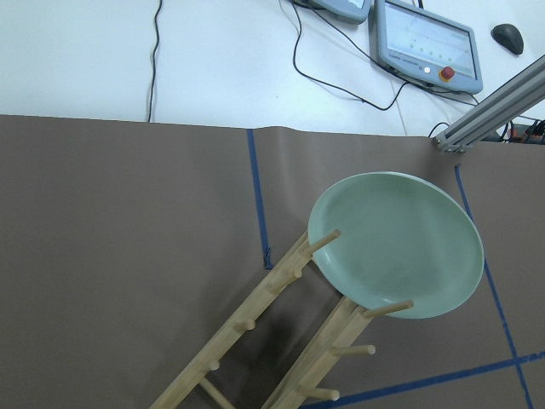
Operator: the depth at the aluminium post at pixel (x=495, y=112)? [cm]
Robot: 62.8
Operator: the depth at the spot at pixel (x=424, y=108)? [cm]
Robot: 92.8
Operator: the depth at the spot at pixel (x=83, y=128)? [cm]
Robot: 52.9
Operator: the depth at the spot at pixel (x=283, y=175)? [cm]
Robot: 60.8
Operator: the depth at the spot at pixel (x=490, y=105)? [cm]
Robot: 63.3
